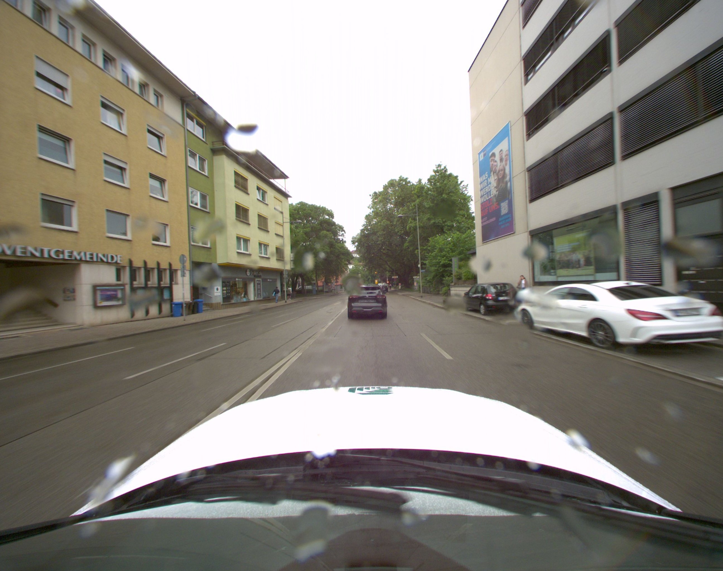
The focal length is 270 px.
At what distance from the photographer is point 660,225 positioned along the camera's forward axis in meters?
8.77

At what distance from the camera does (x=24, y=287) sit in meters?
13.7

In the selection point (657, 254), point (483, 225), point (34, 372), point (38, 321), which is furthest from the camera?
point (483, 225)

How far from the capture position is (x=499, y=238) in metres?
18.2

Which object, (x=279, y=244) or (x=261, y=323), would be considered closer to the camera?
(x=261, y=323)

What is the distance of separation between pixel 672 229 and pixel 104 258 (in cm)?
2363

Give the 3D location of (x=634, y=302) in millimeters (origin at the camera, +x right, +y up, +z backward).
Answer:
(5327, -360, -5381)

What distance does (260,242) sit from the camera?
90.7 ft

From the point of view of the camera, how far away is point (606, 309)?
18.9 feet

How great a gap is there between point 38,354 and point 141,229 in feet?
32.6

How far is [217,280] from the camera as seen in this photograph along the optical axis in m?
22.2

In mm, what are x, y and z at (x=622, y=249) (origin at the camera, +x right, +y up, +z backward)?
(9552, 1281, -10085)

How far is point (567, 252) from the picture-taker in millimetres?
12908

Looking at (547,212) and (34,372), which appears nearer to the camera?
(34,372)

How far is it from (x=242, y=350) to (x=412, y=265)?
5979 centimetres

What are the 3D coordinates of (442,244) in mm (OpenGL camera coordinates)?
(9080, 4672, -32391)

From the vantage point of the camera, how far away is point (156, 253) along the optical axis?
16.9 metres

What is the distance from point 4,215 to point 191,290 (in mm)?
9590

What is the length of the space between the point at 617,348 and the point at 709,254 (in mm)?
5493

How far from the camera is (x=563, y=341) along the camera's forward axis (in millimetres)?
6759

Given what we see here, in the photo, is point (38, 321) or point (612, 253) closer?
point (612, 253)

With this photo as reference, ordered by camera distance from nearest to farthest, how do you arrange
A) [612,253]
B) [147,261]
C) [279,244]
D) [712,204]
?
1. [712,204]
2. [612,253]
3. [147,261]
4. [279,244]

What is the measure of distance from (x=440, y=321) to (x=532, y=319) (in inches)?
136
